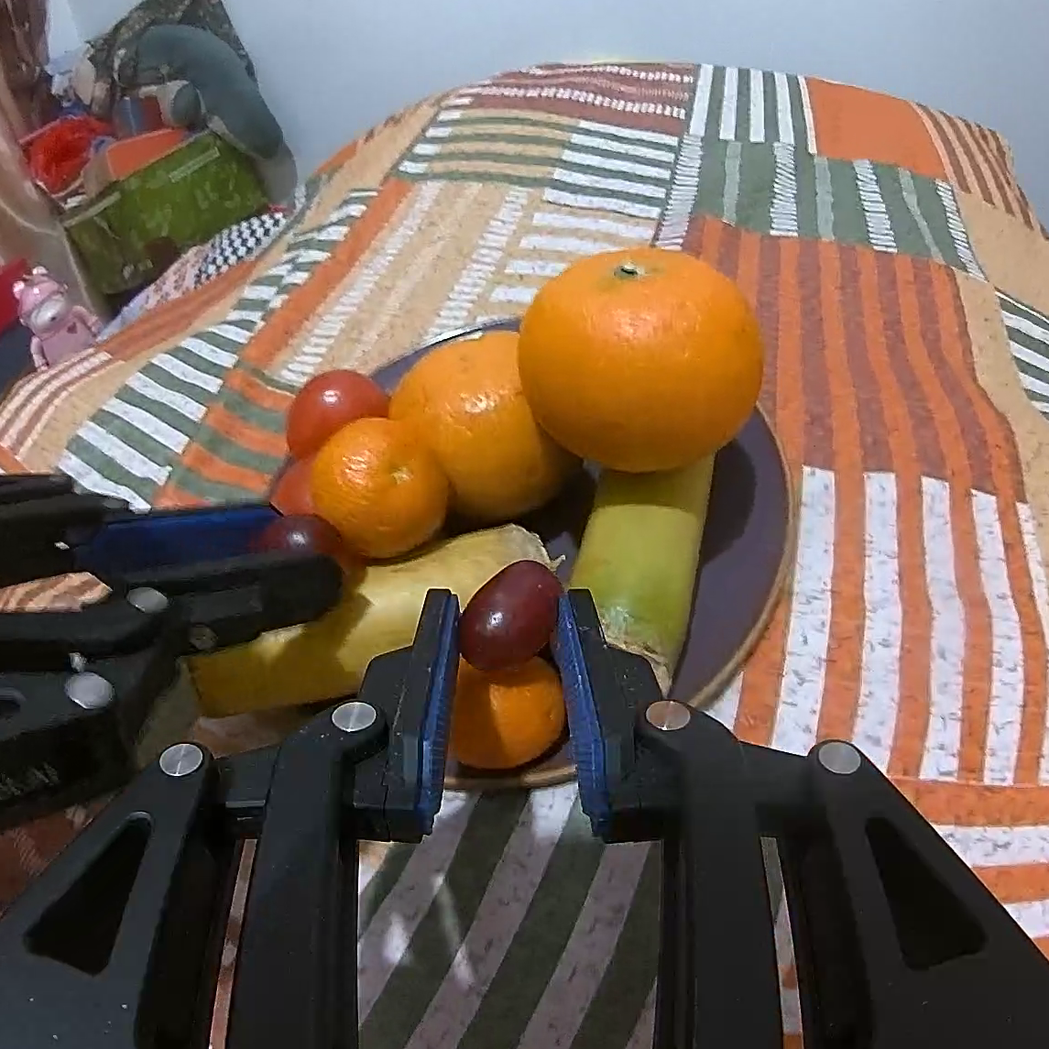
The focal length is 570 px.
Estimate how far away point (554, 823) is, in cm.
12.6
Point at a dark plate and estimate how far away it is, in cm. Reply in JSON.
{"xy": [749, 516], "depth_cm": 16.0}
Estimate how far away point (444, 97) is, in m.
0.421
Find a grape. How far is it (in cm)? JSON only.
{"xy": [506, 624], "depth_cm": 11.5}
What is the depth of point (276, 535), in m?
0.137
